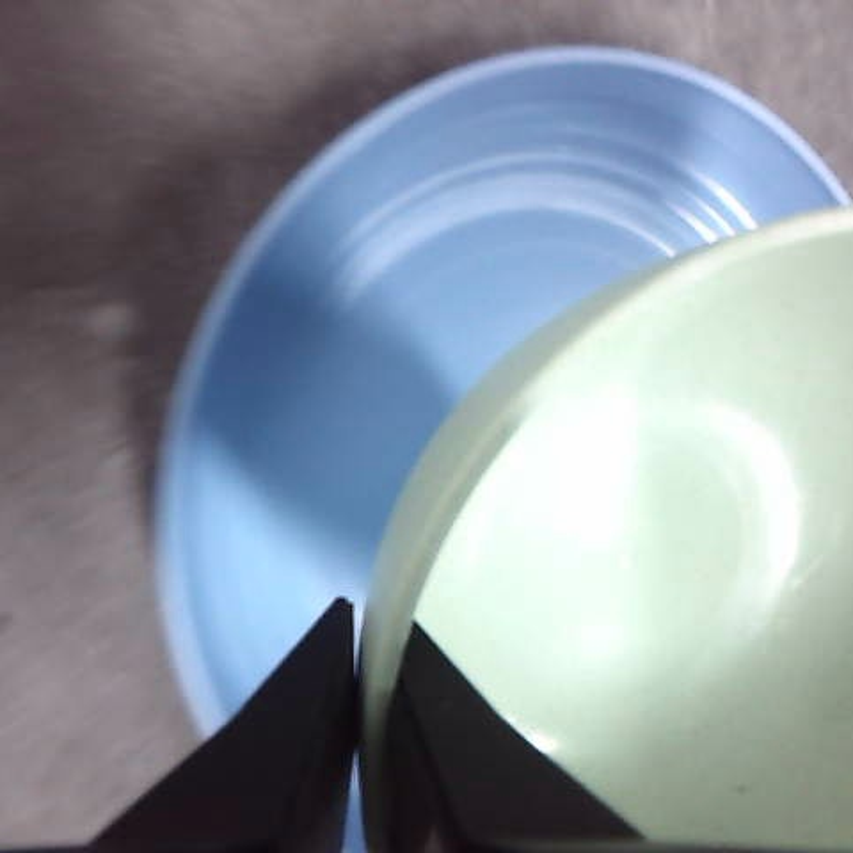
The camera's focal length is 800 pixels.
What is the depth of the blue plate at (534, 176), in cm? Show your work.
Actual span ~ 16.2 cm
Edge pixels: (159, 531), (706, 75)
Span in the image = sqrt((706 - 159)**2 + (531 - 75)**2) = 712 px
Depth = focal length * actual span / span in the image = 800 * 16.2 / 712 = 18.2 cm
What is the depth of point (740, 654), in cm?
17.6
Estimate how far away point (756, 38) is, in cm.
23.1
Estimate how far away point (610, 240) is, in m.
0.210
